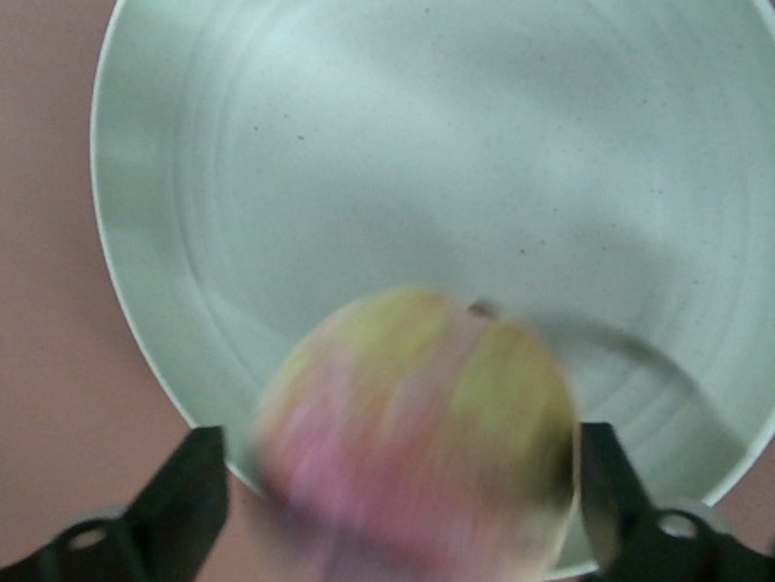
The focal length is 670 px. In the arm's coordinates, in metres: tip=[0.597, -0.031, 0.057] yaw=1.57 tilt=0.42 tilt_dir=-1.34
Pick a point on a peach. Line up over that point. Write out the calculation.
Peach: at (419, 451)
Going straight down, the gripper lands at: (402, 447)
Offset right in the picture ~ 0.016 m
Offset up in the picture ~ 0.017 m
Picture right, in the arm's axes = (cos(yaw), sin(yaw)) = (cos(1.57), sin(1.57)) = (0.001, 1.000)
Picture up, in the arm's axes = (-sin(yaw), cos(yaw)) = (-1.000, 0.001)
Move = offset right * picture right + offset up * picture up = 0.016 * (0.001, 1.000) + 0.017 * (-1.000, 0.001) = (-0.017, 0.016) m
Target = tip + move = (0.597, -0.031) + (-0.017, 0.016) = (0.580, -0.015) m
Length of the move = sqrt((-0.017)**2 + 0.016**2) = 0.023 m
Lined up to begin with (within 0.02 m)? 0.023 >= 0.02, so no
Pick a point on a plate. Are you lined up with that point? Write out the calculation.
Plate: at (461, 113)
Going straight down, the gripper lands at: (402, 447)
Offset right in the picture ~ -0.005 m (measured in the arm's xy plane; from this camera angle, the point appears right of the landing spot)
Offset up in the picture ~ 0.077 m
Picture right, in the arm's axes = (cos(yaw), sin(yaw)) = (cos(1.57), sin(1.57)) = (0.001, 1.000)
Picture up, in the arm's axes = (-sin(yaw), cos(yaw)) = (-1.000, 0.001)
Move = offset right * picture right + offset up * picture up = -0.005 * (0.001, 1.000) + 0.077 * (-1.000, 0.001) = (-0.077, -0.005) m
Target = tip + move = (0.597, -0.031) + (-0.077, -0.005) = (0.520, -0.036) m
Length of the move = sqrt((-0.077)**2 + (-0.005)**2) = 0.077 m
Lined up (within 0.02 m)? 0.077 >= 0.02, so no
